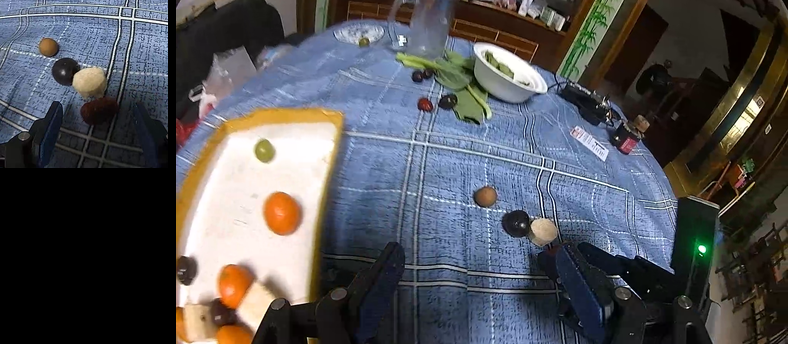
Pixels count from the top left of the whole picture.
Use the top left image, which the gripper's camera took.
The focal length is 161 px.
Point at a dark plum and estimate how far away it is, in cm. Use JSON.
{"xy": [64, 71], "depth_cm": 14.8}
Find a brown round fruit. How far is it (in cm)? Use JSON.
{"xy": [48, 47], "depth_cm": 17.2}
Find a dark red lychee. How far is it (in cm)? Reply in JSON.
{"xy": [99, 111], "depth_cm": 11.9}
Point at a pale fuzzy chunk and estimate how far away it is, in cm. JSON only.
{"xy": [89, 82], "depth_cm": 13.8}
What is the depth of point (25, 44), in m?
0.198
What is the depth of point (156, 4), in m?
0.217
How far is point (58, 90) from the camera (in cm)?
15.6
